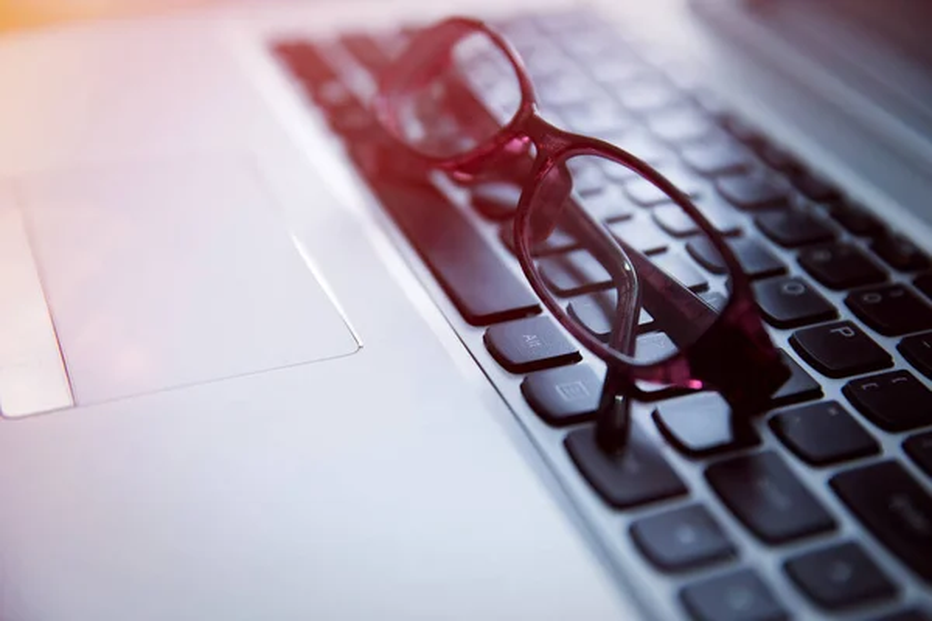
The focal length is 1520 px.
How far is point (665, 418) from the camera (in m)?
0.342
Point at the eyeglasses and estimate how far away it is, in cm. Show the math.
Location: (570, 216)
Edge pixels: (412, 42), (754, 412)
Apparent size = sqrt((754 - 412)**2 + (412 - 42)**2) = 504 px
True size ~ 13.0 cm
Distance = focal length * true size / apparent size = 1520 * 13.0 / 504 = 39.2 cm
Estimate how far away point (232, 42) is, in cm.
50.6
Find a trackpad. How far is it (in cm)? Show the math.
Location: (176, 278)
Edge pixels: (33, 241), (350, 331)
Apparent size = sqrt((350 - 33)**2 + (331 - 241)**2) = 330 px
True size ~ 8.3 cm
Distance = focal length * true size / apparent size = 1520 * 8.3 / 330 = 38.2 cm
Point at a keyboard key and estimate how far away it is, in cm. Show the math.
Location: (457, 255)
Edge pixels: (389, 183), (516, 317)
Apparent size = sqrt((516 - 389)**2 + (317 - 183)**2) = 185 px
True size ~ 4.8 cm
Distance = focal length * true size / apparent size = 1520 * 4.8 / 185 = 39.4 cm
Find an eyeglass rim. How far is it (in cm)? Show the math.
Location: (485, 145)
Edge pixels: (376, 93), (536, 100)
Apparent size = sqrt((536 - 376)**2 + (100 - 93)**2) = 160 px
True size ~ 4.4 cm
Distance = focal length * true size / apparent size = 1520 * 4.4 / 160 = 41.8 cm
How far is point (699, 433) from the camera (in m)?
0.340
